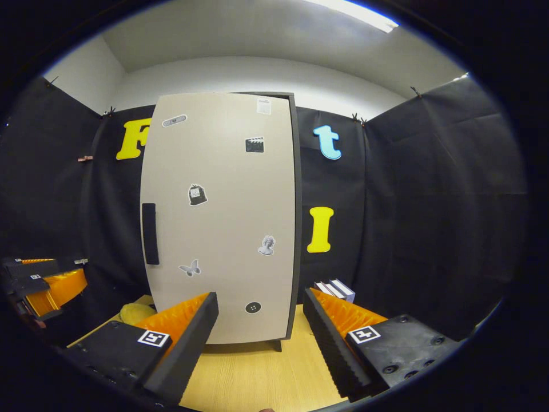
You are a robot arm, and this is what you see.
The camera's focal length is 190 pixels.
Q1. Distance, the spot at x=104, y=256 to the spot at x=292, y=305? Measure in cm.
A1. 100.1 centimetres.

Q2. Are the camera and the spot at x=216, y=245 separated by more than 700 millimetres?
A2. Nope.

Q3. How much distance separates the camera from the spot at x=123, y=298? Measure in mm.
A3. 675 millimetres.

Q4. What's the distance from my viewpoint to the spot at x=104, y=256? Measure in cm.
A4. 64.3 centimetres.

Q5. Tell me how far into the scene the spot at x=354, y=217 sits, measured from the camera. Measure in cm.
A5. 114.0 centimetres.

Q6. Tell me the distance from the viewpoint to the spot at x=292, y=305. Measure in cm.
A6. 41.6 centimetres.

